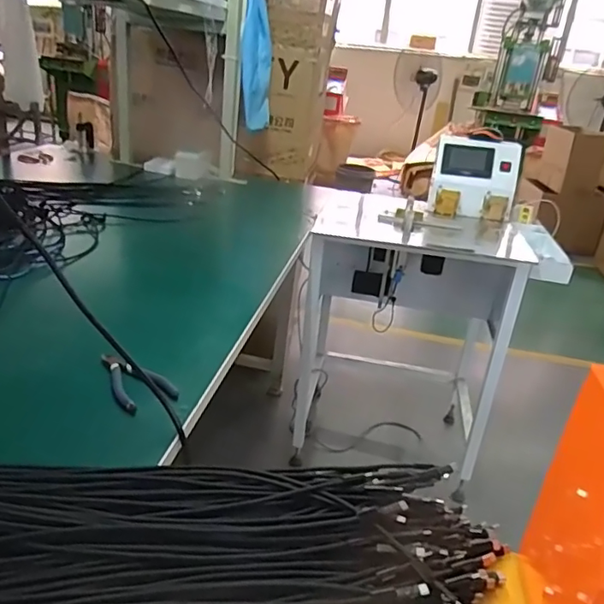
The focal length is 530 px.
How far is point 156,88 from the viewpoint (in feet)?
5.679

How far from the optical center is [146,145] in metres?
1.777

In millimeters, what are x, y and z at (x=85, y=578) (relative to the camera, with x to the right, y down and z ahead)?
(-160, 205, 389)

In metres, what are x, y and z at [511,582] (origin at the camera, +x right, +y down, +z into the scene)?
(0.175, 0.235, 0.440)

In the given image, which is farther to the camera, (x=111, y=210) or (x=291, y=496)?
(x=111, y=210)

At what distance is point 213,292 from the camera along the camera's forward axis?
161.5 centimetres

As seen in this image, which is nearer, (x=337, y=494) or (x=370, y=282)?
(x=337, y=494)

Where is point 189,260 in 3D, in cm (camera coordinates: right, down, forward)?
(-32.0, -11.8, 149.5)

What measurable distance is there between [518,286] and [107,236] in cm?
94.5

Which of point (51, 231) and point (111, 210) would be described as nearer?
point (51, 231)

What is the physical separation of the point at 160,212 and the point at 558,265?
98.7 centimetres

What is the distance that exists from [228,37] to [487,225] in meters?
0.871

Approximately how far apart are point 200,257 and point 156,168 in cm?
32.1

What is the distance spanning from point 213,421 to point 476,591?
1621 mm

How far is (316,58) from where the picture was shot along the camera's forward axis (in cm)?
160.4

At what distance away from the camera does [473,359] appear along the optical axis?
5.639 ft

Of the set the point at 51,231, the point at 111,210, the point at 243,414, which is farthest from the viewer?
the point at 243,414

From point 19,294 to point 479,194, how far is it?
1.143 meters

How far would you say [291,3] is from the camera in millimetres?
1517

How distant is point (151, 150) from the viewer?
1.801m

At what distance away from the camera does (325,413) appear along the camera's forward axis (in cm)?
195.2

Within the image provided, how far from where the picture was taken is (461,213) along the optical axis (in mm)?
1451

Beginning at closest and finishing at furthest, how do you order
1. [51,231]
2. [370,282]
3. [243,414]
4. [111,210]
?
[51,231]
[111,210]
[370,282]
[243,414]
